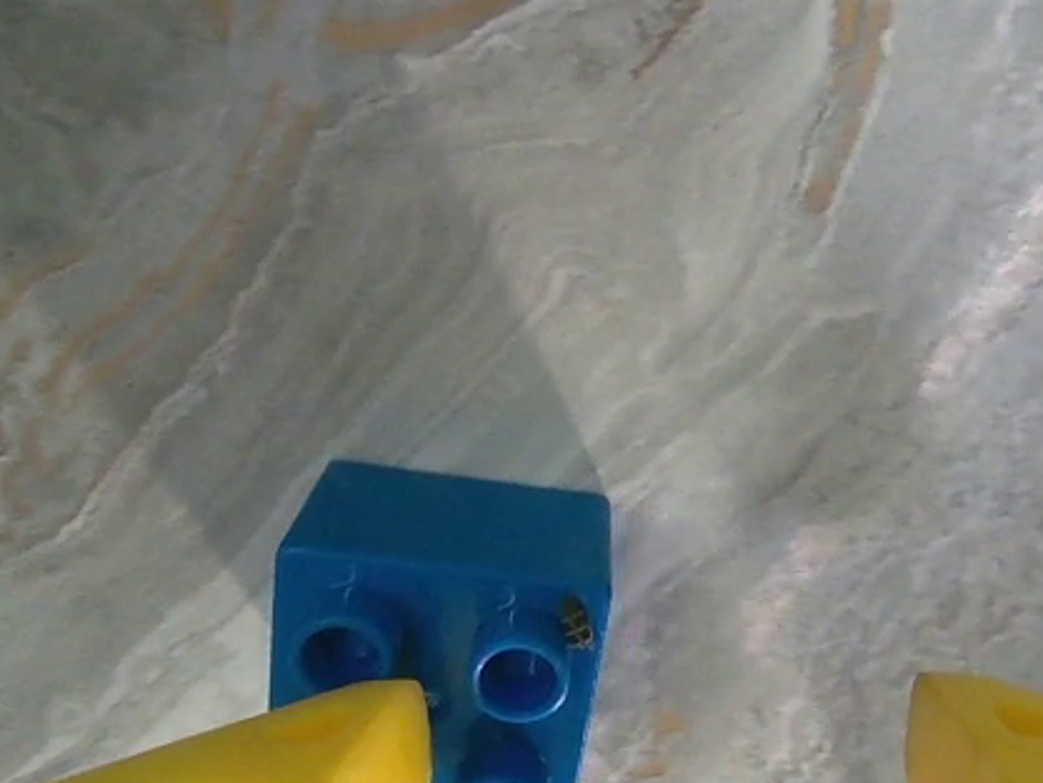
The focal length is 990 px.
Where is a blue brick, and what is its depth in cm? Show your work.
Position in the image: (441, 646)
Opposite edges: (270, 636), (595, 679)
Size in the image = sqrt((595 - 270)**2 + (679 - 636)**2) = 328 px
True size ~ 3.2 cm
Distance = focal length * true size / size in the image = 990 * 3.2 / 328 = 9.7 cm
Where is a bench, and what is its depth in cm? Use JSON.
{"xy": [889, 136], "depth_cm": 9.9}
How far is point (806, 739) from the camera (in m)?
0.124
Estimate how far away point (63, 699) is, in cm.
11.7
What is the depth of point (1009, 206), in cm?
10.1
